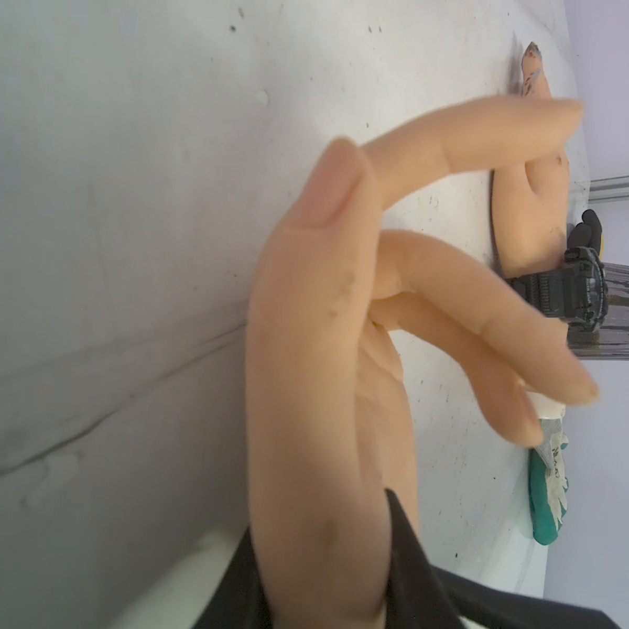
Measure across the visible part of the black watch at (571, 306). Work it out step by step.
True size: about 4.5 cm
Edge pixels: (553, 270), (584, 331)
Size in the image = sqrt((584 - 553)^2 + (331 - 270)^2) = 68 px
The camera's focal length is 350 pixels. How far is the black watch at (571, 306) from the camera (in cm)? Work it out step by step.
Distance = focal length * true size / size in the image = 350 * 4.5 / 68 = 23.2 cm
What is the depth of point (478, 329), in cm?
8.9
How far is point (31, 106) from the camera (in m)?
0.062
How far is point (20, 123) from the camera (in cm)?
6.2
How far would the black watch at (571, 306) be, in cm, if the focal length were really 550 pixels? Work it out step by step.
Distance = focal length * true size / size in the image = 550 * 4.5 / 68 = 36.4 cm
